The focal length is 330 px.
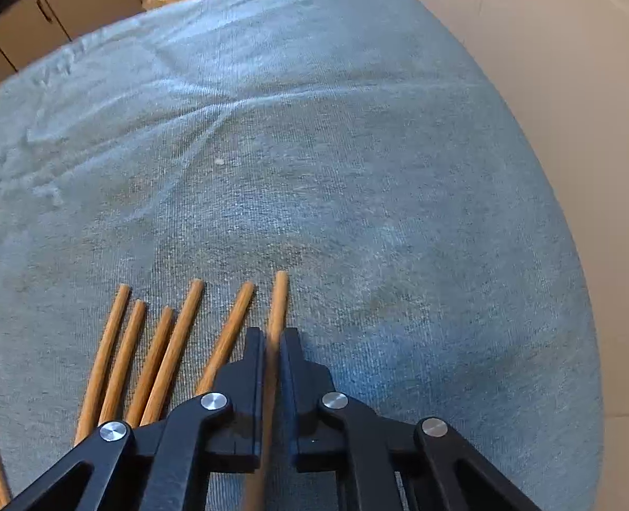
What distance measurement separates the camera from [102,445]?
0.169 feet

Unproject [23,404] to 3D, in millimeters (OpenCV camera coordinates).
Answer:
(-155, 85, 109)

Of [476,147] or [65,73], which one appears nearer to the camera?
[476,147]

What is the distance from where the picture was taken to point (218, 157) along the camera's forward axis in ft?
0.533

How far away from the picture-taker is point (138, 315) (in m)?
0.129

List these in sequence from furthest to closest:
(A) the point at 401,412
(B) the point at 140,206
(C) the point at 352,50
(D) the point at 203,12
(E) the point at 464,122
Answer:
(D) the point at 203,12 > (C) the point at 352,50 > (E) the point at 464,122 > (B) the point at 140,206 > (A) the point at 401,412

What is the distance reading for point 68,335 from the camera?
0.126 meters

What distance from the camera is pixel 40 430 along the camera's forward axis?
0.343 feet

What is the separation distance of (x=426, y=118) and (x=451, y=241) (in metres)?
0.079

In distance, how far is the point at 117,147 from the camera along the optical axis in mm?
169

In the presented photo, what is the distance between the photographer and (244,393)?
8.4 cm

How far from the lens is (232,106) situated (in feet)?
0.581

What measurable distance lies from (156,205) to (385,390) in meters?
0.140

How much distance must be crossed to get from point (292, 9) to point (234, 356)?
280 mm

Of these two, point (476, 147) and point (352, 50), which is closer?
point (476, 147)

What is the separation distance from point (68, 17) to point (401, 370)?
5.036 ft

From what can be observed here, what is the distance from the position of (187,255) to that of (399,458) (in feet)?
0.398

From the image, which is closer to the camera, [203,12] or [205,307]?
[205,307]

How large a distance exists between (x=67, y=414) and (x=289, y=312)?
0.407 feet

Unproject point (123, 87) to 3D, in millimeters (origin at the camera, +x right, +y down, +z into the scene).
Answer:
(-143, -133, 194)

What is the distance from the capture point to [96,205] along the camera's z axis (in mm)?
153

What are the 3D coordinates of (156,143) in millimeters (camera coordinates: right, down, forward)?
(-93, -68, 168)

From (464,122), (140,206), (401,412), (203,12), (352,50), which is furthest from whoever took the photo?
(203,12)
